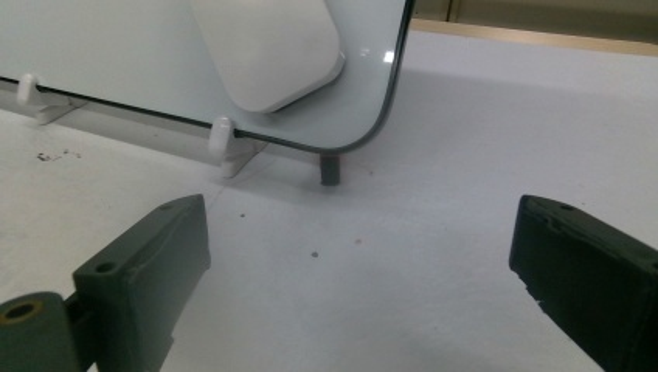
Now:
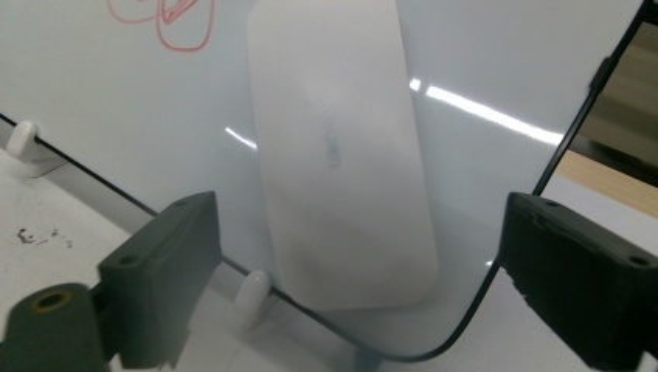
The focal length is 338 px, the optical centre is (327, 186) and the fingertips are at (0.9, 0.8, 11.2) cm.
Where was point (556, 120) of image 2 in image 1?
out of view
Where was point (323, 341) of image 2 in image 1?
[296, 173]
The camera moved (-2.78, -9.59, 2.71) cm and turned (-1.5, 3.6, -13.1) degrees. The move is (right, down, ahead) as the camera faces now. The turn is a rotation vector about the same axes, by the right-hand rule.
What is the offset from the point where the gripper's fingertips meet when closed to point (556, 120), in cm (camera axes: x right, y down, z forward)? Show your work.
Match in image 1: out of view, so can't triangulate
Estimated depth ~ 12.9 cm
Right of the camera = (x - centre x) * depth / focal length = (556 - 327) * 12.9 / 338 = 8.7 cm
Down from the camera = (y - centre y) * depth / focal length = (120 - 186) * 12.9 / 338 = -2.5 cm
From the fingertips = (right, down, depth) - fingertips = (8.7, -2.5, 12.9) - (0.9, 0.8, 11.2) = (7.8, -3.3, 1.7) cm
Between the fingers? no
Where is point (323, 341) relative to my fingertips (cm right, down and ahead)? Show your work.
Match in image 1: (296, 173)
Lens distortion: small
Corrected for the turn = (296, 173) rotated by (1.5, -3.6, 13.1) degrees = (279, 155)
Disparity in y = 155 - 341 = -186 px
Pixels from centre = 155 - 186 = -31 px
Depth = (focal length * move down - pixels from centre * move ahead) / disparity = (338 * (-9.59) - (-31) * 2.71) / (-186) = (-3241.42 - (-84.01)) / (-186) = -3157.41 / (-186) = 17.0 cm
Right of the camera = (x - centre x) * depth / focal length = (323 - 327) * 17.0 / 338 = -0.2 cm
Down from the camera = (y - centre y) * depth / focal length = (341 - 186) * 17.0 / 338 = 7.8 cm
From the fingertips = (right, down, depth) - fingertips = (-0.2, 7.8, 17.0) - (0.9, 0.8, 11.2) = (-1.1, 7.0, 5.8) cm
Between the fingers? no
